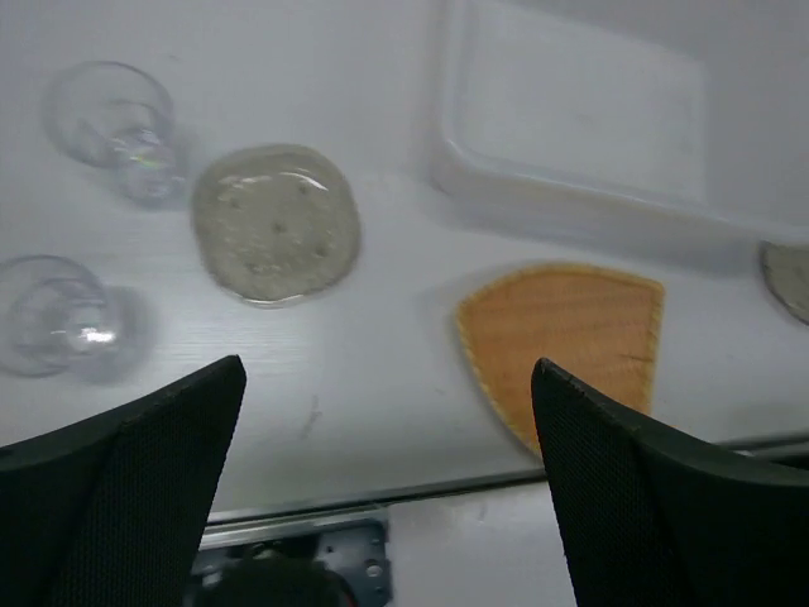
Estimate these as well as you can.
**What's the camera's distance to the orange ribbed plate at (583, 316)? I need it in mm.**
About 499 millimetres from the camera.

**L/R offset to the orange ribbed plate from the tips? I need it in mm.**
Estimate: 184 millimetres right.

